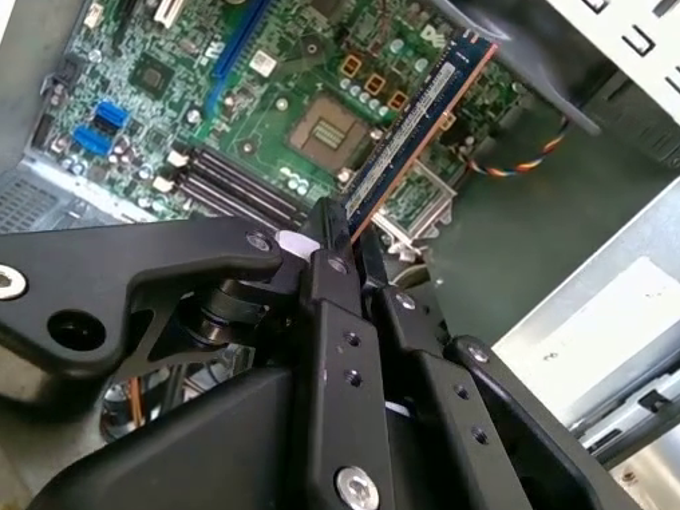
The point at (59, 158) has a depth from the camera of 34 centimeters.
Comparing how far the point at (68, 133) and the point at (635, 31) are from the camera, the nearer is the point at (635, 31).
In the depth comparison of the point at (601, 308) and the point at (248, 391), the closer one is the point at (248, 391).
